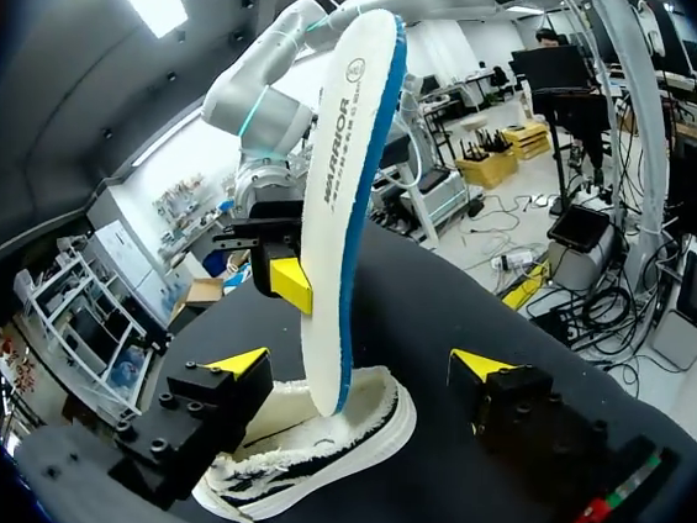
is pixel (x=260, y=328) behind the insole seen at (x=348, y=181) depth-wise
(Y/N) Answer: Y.
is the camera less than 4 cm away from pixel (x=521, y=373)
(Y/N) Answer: N.
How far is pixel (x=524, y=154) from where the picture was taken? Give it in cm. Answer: Approx. 190.0 cm.
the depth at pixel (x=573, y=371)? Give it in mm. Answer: Approx. 136 mm.
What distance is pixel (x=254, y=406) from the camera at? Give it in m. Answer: Approx. 0.089 m.
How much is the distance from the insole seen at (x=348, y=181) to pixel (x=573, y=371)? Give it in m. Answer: Approx. 0.219 m.
